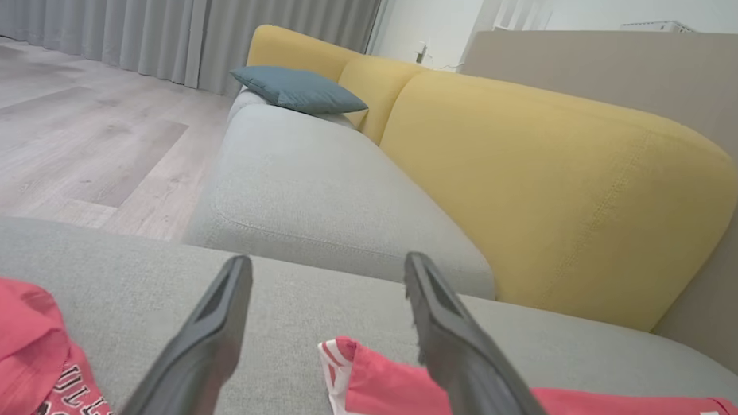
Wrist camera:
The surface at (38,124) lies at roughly 1.49 metres from the camera.
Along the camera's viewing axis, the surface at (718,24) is 1.13 metres out.
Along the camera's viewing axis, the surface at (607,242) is 0.68 metres out.
